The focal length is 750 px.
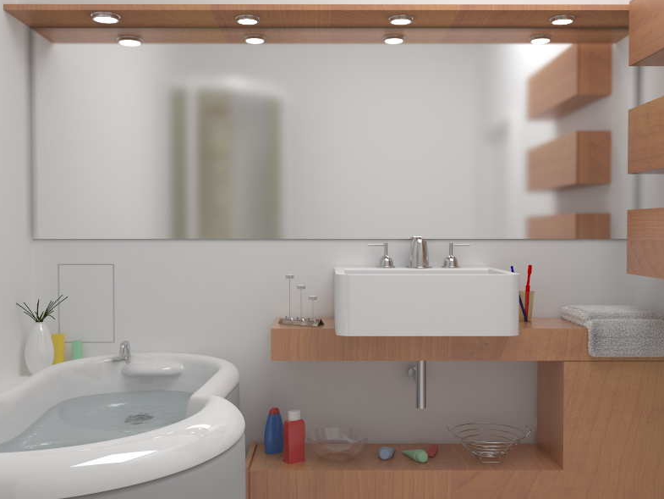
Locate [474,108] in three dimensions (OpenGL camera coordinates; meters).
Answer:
(0.60, 0.60, -3.17)

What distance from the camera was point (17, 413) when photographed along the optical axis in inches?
93.3

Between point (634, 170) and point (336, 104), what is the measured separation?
1210 mm

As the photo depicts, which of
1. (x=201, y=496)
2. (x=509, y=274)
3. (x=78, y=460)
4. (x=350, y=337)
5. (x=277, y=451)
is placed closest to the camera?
(x=78, y=460)

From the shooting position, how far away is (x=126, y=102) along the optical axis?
10.3ft

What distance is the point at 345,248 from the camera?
10.5 feet

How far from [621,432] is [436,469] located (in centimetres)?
71

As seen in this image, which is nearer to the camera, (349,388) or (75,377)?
(75,377)

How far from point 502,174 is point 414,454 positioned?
1210 millimetres

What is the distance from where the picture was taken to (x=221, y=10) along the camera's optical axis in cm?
289

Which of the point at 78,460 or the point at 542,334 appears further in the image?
the point at 542,334

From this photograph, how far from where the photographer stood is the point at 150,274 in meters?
3.18

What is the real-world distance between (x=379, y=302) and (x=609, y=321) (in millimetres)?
902

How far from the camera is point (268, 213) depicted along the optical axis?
3.17 metres

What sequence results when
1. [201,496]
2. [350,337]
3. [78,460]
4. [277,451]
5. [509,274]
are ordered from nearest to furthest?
[78,460] → [201,496] → [509,274] → [350,337] → [277,451]

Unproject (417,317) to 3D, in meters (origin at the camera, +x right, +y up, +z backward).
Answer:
(0.30, -0.24, -2.65)

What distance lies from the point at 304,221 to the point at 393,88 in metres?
0.67

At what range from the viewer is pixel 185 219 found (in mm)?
3168

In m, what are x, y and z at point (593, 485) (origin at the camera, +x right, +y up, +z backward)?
(0.99, -0.90, -2.86)

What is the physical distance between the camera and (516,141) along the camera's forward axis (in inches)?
125

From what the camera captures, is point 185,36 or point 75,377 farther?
point 185,36

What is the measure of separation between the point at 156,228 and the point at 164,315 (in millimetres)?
372

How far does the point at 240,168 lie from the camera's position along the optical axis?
10.4 ft
